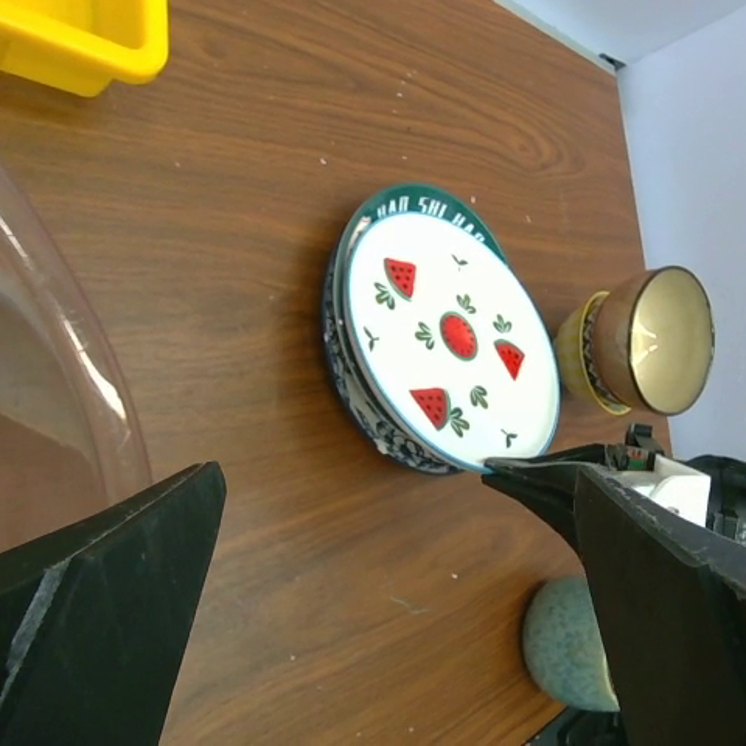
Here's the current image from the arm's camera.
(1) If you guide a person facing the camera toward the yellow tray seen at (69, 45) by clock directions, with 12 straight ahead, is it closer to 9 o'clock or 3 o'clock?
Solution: 3 o'clock
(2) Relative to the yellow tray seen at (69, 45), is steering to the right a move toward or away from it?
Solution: away from
